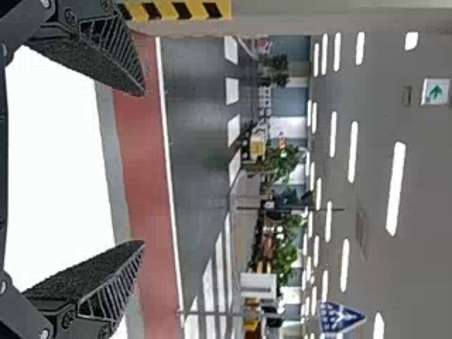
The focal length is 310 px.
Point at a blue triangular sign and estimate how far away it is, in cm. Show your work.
Position in the image: (342, 319)
Endpoints: (321, 318), (365, 318)
Span in the image = 365 - 321 = 44 px
Physical span ≈ 46.2 cm
Depth = focal length · physical span / span in the image = 310 · 46.2 / 44 = 325.5 cm
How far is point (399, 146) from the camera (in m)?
3.986
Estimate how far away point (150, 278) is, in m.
2.626
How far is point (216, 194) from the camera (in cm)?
563.4
